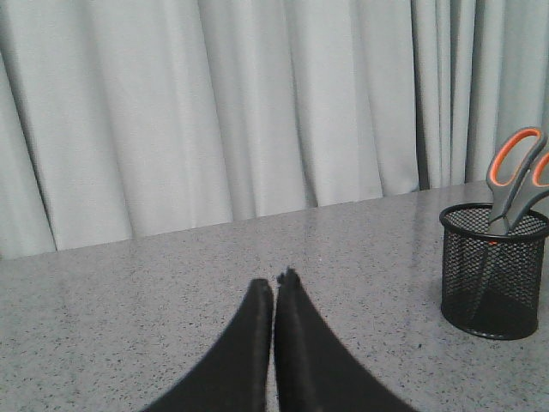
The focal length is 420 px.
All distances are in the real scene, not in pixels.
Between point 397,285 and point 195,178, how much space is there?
1.116ft

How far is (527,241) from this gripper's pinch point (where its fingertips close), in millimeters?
302

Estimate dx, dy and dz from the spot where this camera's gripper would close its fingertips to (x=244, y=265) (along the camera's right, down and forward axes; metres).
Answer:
(-0.039, 0.065, 0.422)

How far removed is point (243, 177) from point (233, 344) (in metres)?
0.64

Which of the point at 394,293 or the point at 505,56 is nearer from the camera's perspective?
the point at 394,293

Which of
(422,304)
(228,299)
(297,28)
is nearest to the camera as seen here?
(422,304)

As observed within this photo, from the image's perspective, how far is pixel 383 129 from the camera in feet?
2.61

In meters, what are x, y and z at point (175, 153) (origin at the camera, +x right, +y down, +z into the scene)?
(-0.153, -0.055, 0.648)

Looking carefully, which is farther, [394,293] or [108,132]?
[108,132]

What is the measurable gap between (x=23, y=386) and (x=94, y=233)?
303mm

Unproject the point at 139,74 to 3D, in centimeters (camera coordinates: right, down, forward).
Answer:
(-19.9, -16.8, 62.5)

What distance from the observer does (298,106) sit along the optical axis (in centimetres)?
72.5

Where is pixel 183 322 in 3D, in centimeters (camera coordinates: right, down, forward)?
(-9.2, 13.3, 42.4)

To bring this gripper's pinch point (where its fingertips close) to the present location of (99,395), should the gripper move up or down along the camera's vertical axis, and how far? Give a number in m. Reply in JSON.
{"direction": "down", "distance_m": 0.128}

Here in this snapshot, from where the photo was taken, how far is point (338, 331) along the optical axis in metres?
0.39

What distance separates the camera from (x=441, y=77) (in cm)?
76.3

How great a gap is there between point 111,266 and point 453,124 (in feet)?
2.11

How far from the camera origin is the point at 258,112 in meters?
0.66

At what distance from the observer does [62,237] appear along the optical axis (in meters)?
0.61

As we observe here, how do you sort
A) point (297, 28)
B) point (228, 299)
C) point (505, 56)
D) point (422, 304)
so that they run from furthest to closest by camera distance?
point (505, 56), point (297, 28), point (228, 299), point (422, 304)

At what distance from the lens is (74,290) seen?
500mm

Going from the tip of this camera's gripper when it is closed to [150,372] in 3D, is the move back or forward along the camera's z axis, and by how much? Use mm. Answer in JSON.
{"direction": "forward", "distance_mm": 239}

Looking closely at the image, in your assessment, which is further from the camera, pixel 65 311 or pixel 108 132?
pixel 108 132

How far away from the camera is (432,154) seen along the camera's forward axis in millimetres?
816

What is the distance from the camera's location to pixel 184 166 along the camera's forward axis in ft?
2.13

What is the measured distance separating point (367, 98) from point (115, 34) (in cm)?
40.8

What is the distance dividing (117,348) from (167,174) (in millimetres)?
320
